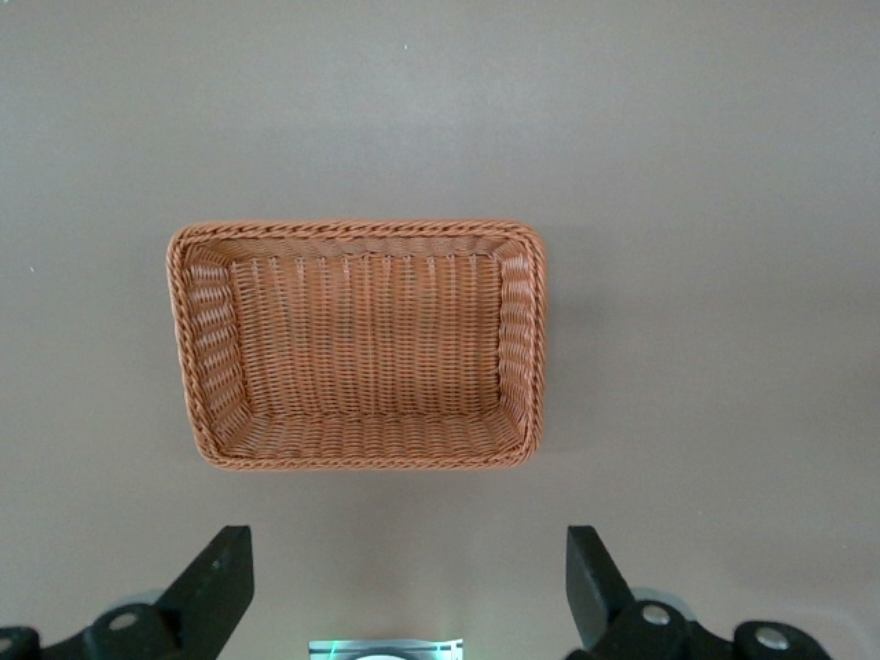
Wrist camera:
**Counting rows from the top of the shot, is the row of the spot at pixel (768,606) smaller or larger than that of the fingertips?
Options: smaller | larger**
larger

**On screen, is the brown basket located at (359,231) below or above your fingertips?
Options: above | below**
above

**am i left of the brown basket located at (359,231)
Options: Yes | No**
No

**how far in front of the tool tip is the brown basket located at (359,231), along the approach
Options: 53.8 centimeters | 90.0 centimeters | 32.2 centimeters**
32.2 centimeters

